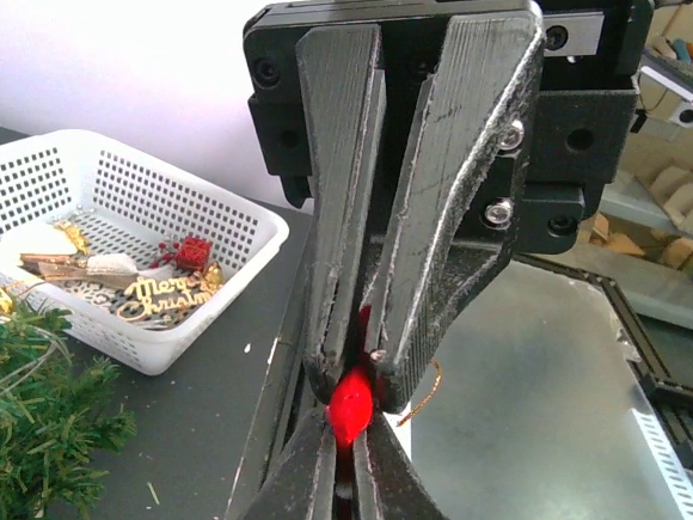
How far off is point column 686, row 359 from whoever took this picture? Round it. Roughly 212 centimetres
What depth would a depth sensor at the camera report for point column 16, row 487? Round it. Roughly 20 centimetres
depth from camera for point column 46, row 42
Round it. Roughly 76 centimetres
